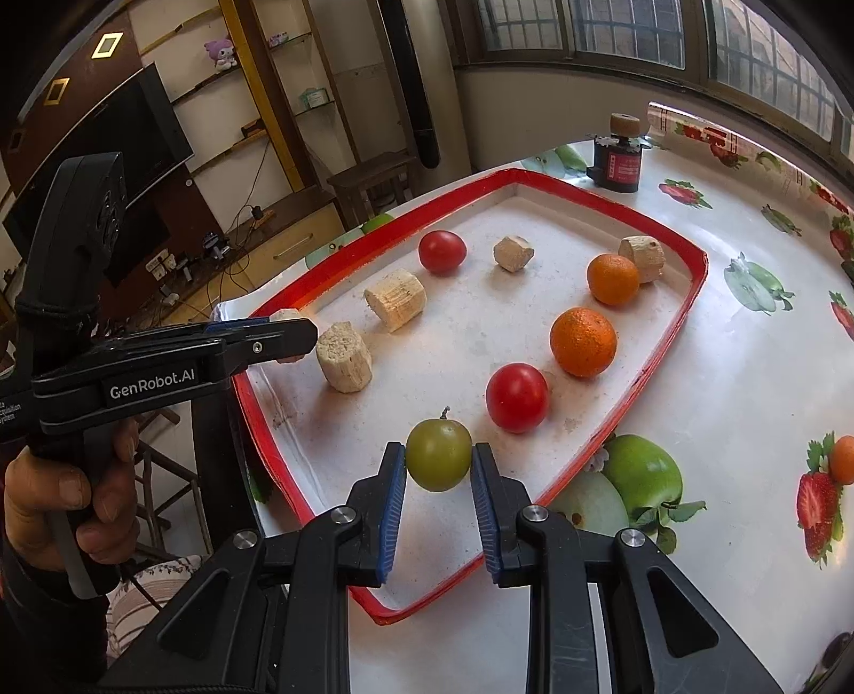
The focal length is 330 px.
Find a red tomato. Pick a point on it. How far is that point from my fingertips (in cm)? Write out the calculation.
Where the fingertips would meet: pixel (438, 458), depth: about 12.9 cm
Red tomato: pixel (517, 397), depth: about 13.7 cm
Ahead = object depth - fingertip depth = 13.7 - 12.9 = 0.8 cm
Right of the fingertips: about 3.4 cm
Down from the fingertips: about -2.4 cm
Straight-line distance = sqrt(ahead^2 + right^2 + down^2) = sqrt(0.8^2 + 3.4^2 + (-2.4)^2) = 4.2 cm
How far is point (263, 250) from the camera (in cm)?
140.7
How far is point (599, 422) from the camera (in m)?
0.149
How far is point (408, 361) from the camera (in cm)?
19.1
